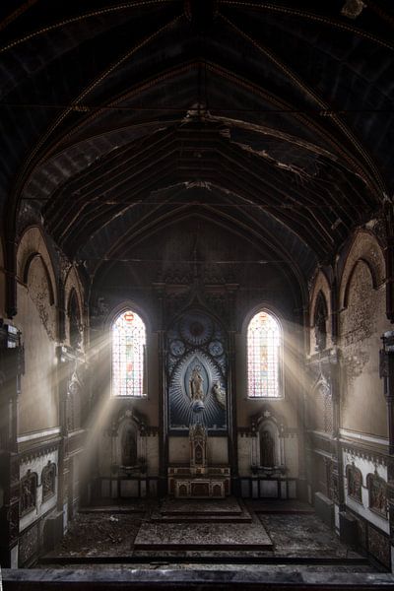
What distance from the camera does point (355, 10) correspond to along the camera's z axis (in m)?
9.04

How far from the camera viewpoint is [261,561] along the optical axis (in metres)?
13.5

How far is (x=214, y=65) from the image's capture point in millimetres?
11953

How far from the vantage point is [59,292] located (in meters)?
16.3

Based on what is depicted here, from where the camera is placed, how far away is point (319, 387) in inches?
734

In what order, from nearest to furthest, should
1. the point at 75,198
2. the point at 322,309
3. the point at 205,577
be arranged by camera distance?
the point at 205,577 < the point at 75,198 < the point at 322,309

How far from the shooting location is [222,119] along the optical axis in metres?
13.5

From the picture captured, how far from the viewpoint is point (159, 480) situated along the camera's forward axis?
19969mm

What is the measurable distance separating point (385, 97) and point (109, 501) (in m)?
15.5

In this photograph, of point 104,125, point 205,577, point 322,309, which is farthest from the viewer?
point 322,309

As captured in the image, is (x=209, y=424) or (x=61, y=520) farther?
(x=209, y=424)

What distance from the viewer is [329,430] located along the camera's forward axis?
1734cm

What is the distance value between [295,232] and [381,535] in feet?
30.8

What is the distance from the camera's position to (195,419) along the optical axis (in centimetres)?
2066

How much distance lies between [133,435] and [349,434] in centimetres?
834

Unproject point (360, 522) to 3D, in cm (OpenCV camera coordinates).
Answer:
(415, 578, 1430)

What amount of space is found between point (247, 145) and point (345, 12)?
5.77 metres

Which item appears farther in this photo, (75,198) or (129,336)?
(129,336)

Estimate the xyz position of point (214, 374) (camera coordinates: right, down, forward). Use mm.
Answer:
(643, 2957, 20953)

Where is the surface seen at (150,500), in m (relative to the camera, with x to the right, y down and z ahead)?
(-1.61, 7.09, 19.39)

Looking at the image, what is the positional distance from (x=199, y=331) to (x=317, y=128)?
10.5 metres

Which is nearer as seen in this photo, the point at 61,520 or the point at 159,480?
the point at 61,520

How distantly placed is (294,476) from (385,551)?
307 inches
